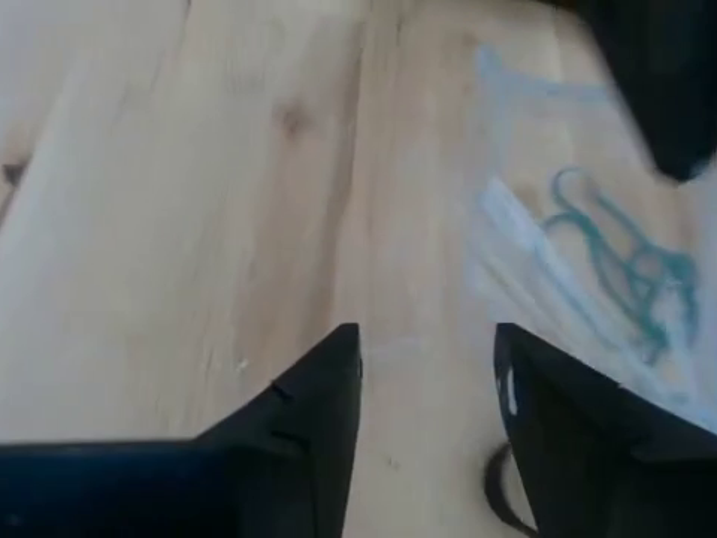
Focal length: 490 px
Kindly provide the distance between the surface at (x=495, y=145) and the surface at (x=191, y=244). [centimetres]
16.8 centimetres

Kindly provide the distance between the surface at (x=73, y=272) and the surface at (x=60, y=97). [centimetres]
8.4 centimetres

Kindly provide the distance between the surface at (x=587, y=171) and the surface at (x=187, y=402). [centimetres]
24.2 centimetres

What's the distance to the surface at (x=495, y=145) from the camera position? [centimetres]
26.6 centimetres

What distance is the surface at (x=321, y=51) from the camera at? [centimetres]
26.5 centimetres

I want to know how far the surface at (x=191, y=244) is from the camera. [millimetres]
203 millimetres

